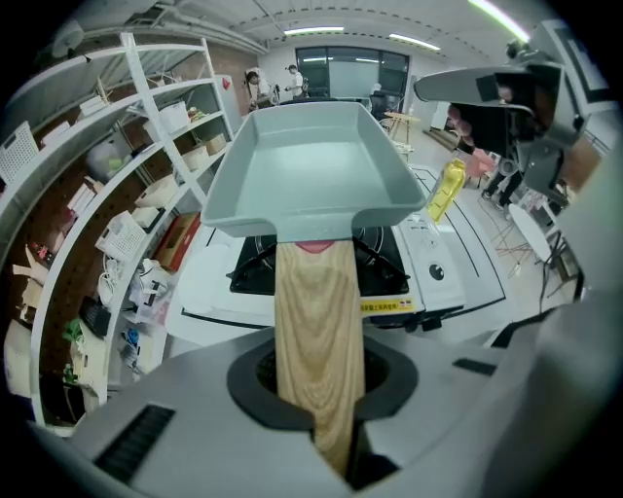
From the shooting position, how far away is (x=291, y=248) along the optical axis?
0.262ft

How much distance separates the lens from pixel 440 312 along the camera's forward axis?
135 millimetres

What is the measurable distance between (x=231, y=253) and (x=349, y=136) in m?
0.23

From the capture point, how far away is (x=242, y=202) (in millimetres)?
123

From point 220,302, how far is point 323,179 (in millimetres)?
189

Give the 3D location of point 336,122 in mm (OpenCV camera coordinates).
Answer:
(29, -157, 148)

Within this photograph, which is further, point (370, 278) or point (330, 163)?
point (370, 278)

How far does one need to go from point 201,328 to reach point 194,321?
0.084ft

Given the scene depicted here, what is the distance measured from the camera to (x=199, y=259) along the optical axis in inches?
11.37

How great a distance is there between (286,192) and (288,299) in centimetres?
9.4

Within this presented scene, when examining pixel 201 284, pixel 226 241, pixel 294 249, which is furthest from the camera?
pixel 226 241

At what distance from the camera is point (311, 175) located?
13.0 centimetres

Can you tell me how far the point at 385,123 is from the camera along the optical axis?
9.386ft

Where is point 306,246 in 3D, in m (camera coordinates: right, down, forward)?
(-0.004, -0.001, 0.079)

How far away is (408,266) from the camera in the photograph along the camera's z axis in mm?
167

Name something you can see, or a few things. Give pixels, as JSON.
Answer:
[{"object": "wooden handle", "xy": [316, 331]}]

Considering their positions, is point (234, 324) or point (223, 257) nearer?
point (234, 324)

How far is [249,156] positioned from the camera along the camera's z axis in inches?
5.42
